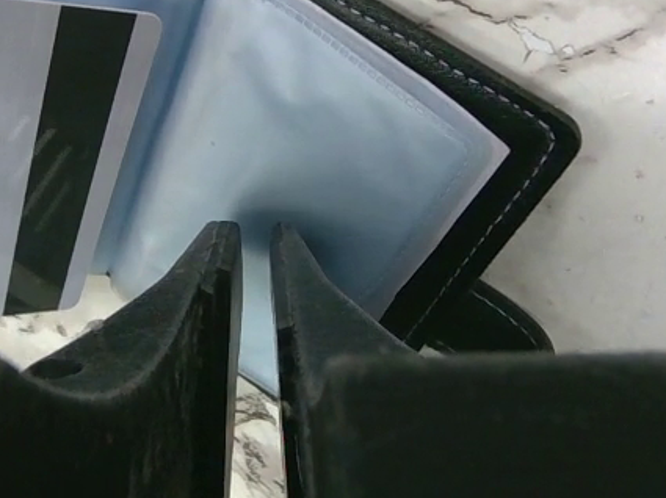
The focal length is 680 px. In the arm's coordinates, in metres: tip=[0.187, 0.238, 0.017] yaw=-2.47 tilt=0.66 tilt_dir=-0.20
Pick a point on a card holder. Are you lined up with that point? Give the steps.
Card holder: at (323, 124)
Going straight down, the gripper lands at: (271, 224)
Gap right in the picture ≈ 0.015 m
Gap up in the picture ≈ 0.028 m
Picture right, in the arm's axes = (cos(yaw), sin(yaw)) = (cos(-2.47), sin(-2.47)) = (-0.783, -0.622)
Picture up, in the arm's axes = (-sin(yaw), cos(yaw)) = (0.622, -0.783)
Move = gap right × picture right + gap up × picture up = 0.015 × (-0.783, -0.622) + 0.028 × (0.622, -0.783) = (0.006, -0.031) m
Goal = tip + move = (0.187, 0.238) + (0.006, -0.031) = (0.193, 0.207) m
Distance to move = √(0.006² + (-0.031)²) = 0.032 m
Lined up (within 0.02 m)? 0.032 ≥ 0.02, so no
